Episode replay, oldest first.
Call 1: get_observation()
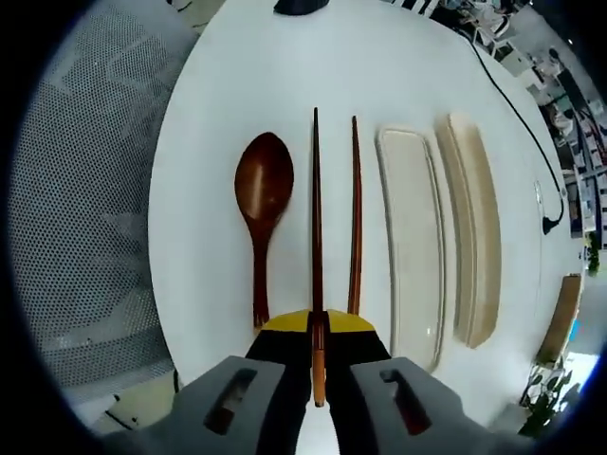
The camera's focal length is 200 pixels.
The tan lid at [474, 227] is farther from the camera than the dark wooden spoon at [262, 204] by 1.0 inches.
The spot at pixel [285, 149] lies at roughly 5.1 inches from the camera.
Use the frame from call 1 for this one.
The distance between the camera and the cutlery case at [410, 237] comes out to 5.9 inches.
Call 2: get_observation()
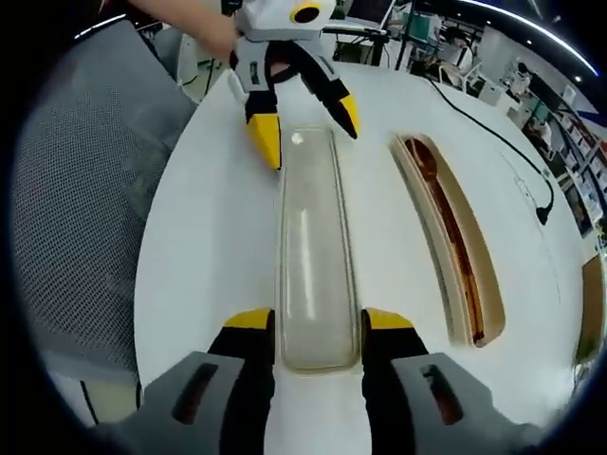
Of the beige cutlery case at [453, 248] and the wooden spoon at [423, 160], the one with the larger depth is the wooden spoon.
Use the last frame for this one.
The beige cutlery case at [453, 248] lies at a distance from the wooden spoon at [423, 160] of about 3.9 inches.
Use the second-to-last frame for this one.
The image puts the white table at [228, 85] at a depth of 5.8 inches.
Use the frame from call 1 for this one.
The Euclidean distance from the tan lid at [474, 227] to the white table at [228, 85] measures 11.0 inches.
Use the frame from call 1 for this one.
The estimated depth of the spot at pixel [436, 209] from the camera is 6.2 inches.
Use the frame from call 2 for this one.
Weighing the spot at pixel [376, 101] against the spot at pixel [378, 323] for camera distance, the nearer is the spot at pixel [378, 323].
